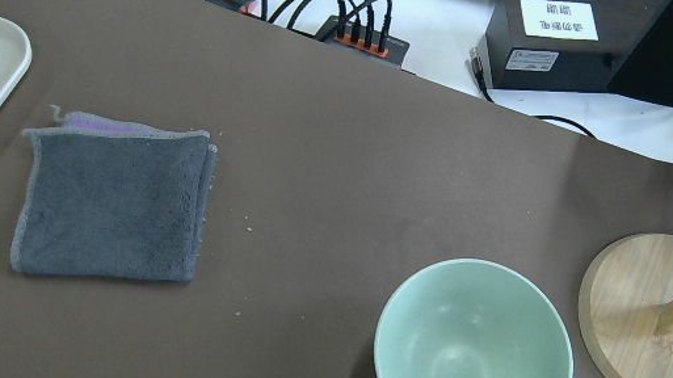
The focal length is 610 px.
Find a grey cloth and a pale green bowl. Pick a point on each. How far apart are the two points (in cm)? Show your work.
Grey cloth: pixel (117, 189), depth ≈ 45.2 cm
Pale green bowl: pixel (472, 347), depth ≈ 44.7 cm
Gap across the image ≈ 28.9 cm
Depth gap = 45.2 − 44.7 = 0.5 cm
Distance = √(gap across the image² + depth gap²) = √(28.9² + 0.5²) = 28.9 cm
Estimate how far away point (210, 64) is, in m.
0.513
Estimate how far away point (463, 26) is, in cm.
70.2
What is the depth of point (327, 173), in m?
0.494
